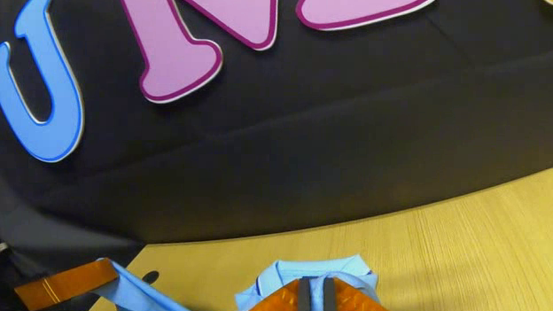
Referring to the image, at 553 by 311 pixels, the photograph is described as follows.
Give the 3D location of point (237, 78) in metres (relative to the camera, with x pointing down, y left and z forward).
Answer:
(-0.095, 0.044, 0.300)

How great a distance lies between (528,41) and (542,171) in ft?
0.81

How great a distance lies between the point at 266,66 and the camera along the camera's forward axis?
288 mm

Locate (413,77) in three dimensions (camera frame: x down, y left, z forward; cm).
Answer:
(-9.7, -14.5, 27.0)

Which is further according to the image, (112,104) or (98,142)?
(98,142)

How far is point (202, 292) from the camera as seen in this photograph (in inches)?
16.49

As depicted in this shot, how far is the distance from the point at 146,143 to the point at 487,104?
453mm

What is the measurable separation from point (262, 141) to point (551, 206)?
0.41 metres

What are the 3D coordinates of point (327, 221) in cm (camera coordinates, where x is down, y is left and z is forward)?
(12.5, -8.2, 44.9)

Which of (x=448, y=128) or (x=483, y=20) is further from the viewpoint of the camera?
(x=448, y=128)

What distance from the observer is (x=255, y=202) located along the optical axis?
432 mm

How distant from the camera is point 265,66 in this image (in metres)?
0.29

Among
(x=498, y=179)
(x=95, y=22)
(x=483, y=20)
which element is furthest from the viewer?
(x=498, y=179)

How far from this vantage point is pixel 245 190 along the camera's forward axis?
0.41 meters

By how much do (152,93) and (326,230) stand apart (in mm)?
358

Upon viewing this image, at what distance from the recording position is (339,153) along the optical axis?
13.61 inches

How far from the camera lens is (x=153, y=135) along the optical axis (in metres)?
0.36

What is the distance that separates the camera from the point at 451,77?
260 millimetres

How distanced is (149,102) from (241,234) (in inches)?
12.46

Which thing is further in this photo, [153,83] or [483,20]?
[153,83]

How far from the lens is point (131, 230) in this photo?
0.57 metres

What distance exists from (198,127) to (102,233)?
53.1 centimetres

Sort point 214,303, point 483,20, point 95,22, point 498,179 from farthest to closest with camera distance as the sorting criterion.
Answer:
point 214,303
point 498,179
point 95,22
point 483,20
